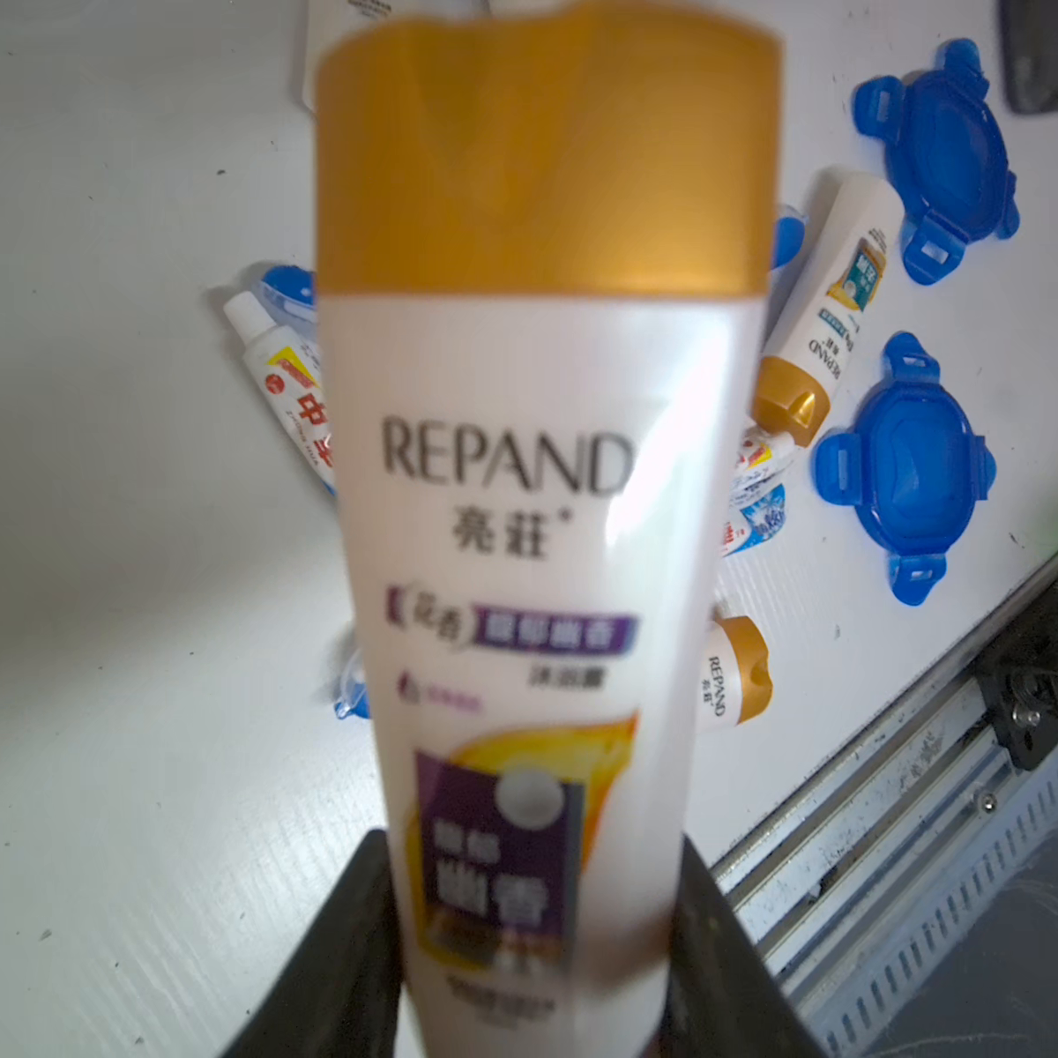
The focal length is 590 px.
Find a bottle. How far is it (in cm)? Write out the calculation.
Pixel: (816, 328)
Endpoints: (775, 433), (878, 177)
Size in pixels = √((878 - 775)² + (433 - 177)²) = 276 px
Actual size ≈ 12.4 cm
Depth = focal length · actual size / size in pixels = 590 · 12.4 / 276 = 26.5 cm
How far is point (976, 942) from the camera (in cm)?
32.0
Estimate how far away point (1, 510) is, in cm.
17.3
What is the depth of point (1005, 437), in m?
0.335
